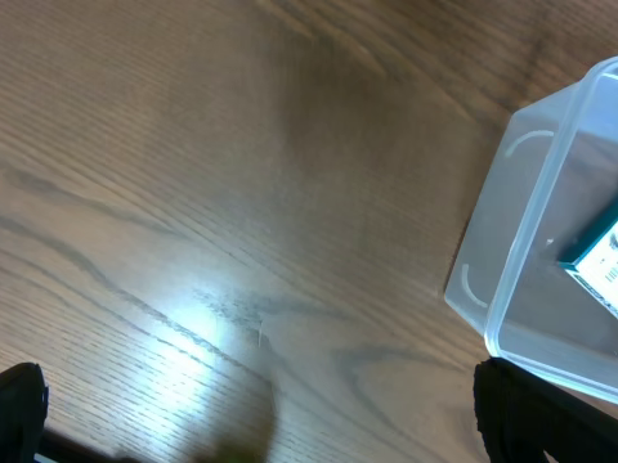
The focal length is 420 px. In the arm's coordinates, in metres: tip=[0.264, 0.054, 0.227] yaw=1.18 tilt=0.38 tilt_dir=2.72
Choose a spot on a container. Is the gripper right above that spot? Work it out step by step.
Container: at (586, 140)
Going straight down, the gripper lands at: (268, 253)
Error right in the picture ≈ 0.247 m
Error up in the picture ≈ 0.090 m
Picture right, in the arm's axes = (cos(yaw), sin(yaw)) = (cos(1.18), sin(1.18)) = (0.381, 0.925)
Picture up, in the arm's axes = (-sin(yaw), cos(yaw)) = (-0.925, 0.381)
Move = error right × picture right + error up × picture up = 0.247 × (0.381, 0.925) + 0.090 × (-0.925, 0.381) = (0.011, 0.263) m
New position = tip + move = (0.264, 0.054) + (0.011, 0.263) = (0.275, 0.317) m
Length of the move = √(0.011² + 0.263²) = 0.263 m
Lined up (within 0.02 m)? 0.263 ≥ 0.02, so no
